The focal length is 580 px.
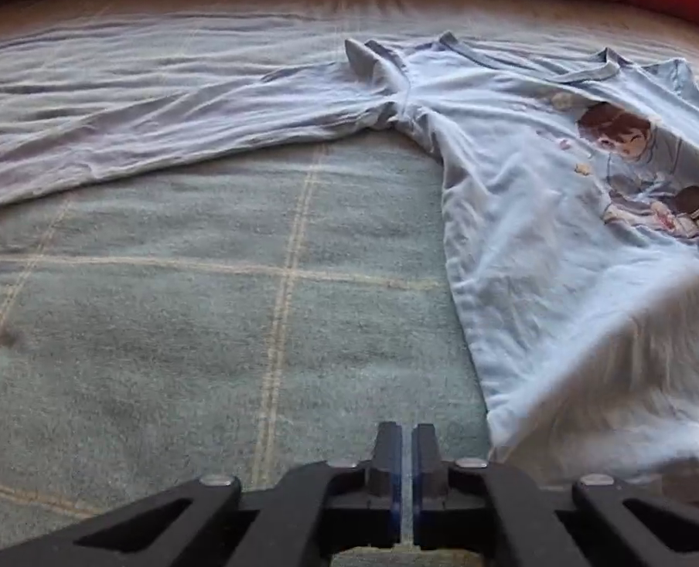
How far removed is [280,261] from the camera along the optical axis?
12.56 inches

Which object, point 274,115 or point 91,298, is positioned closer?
point 91,298

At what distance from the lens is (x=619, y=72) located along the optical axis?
55.6 centimetres

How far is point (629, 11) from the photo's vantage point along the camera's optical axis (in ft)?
2.45

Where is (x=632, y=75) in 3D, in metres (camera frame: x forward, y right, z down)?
(0.550, 0.305, -0.233)

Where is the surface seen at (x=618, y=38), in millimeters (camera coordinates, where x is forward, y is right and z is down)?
(655, 348, -331)

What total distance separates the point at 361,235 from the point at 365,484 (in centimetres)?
24.2

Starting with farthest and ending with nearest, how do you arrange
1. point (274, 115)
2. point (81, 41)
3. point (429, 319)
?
point (81, 41) → point (274, 115) → point (429, 319)

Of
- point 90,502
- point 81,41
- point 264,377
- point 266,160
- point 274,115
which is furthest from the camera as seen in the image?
point 81,41

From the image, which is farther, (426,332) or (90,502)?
(426,332)

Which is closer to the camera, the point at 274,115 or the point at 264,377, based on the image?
the point at 264,377

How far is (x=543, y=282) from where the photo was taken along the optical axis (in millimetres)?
308

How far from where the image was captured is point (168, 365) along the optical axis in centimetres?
26.4

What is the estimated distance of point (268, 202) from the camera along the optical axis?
0.36m

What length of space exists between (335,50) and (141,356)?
0.40 metres

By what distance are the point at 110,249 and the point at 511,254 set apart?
234mm

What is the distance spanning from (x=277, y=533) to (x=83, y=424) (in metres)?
0.20

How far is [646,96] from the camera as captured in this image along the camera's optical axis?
51.2cm

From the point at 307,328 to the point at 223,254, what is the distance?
7.4cm

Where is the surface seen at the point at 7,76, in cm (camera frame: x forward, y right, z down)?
(51.5, -37.4, -22.3)

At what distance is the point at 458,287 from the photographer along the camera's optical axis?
0.30 meters

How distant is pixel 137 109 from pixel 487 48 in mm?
366

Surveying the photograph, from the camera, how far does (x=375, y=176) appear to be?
38.1cm
